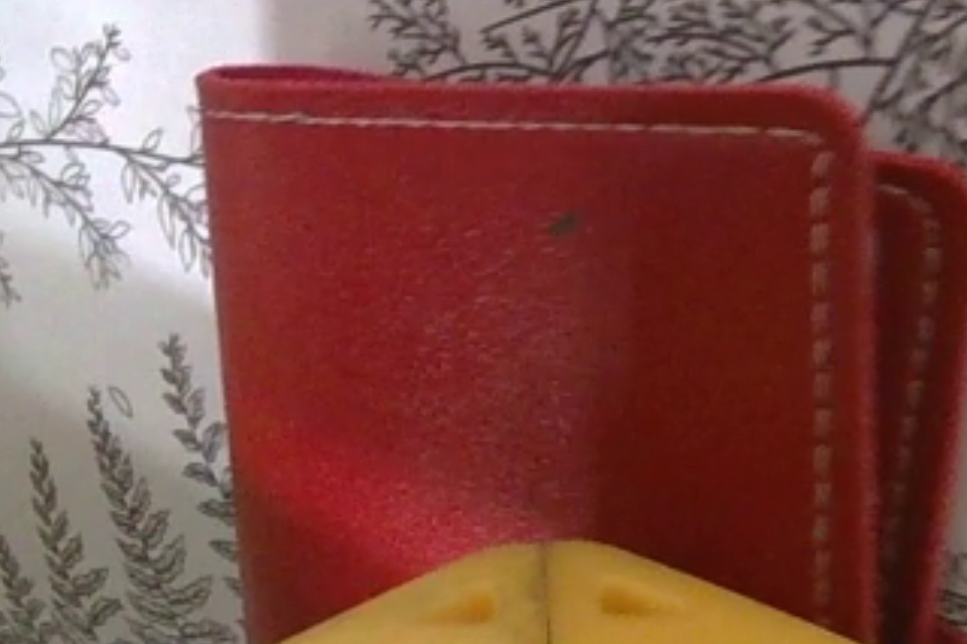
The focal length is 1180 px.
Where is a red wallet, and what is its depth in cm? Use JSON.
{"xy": [654, 318], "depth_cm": 9.0}
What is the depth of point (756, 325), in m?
0.088
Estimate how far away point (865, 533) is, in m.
0.088
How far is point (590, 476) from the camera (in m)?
0.095
